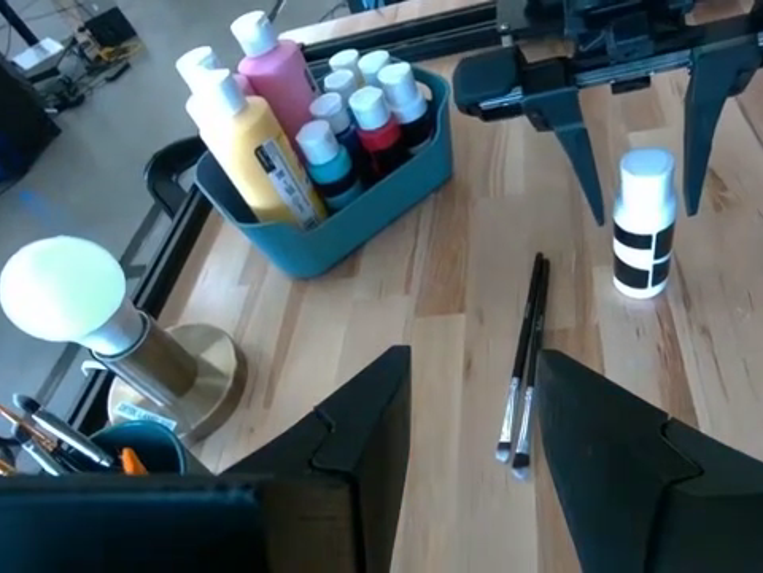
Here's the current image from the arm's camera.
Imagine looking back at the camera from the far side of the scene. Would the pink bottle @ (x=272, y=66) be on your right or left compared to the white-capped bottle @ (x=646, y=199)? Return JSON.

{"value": "right"}

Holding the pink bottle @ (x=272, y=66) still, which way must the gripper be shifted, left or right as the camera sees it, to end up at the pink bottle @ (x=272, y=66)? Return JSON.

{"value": "left"}

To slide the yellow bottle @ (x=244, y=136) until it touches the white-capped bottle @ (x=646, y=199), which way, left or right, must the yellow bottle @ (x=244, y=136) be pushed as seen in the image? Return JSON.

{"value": "right"}

